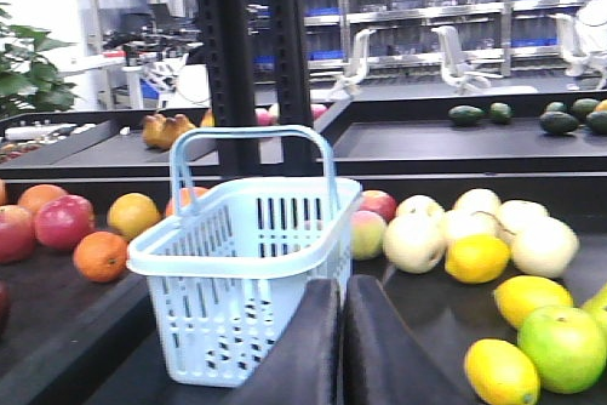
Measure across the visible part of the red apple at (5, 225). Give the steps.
Real span ≈ 9.2 cm
Edge pixels: (5, 205), (5, 262)
Apparent span = 262 - 205 = 57 px
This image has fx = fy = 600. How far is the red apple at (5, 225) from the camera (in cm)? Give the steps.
Distance from the camera = focal length × real span / apparent span = 600 × 9.2 / 57 = 96.8 cm
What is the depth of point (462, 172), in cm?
112.7
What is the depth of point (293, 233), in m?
0.797
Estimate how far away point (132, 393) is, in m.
0.602
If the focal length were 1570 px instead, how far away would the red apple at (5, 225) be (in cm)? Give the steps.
Distance from the camera = focal length × real span / apparent span = 1570 × 9.2 / 57 = 253.4 cm
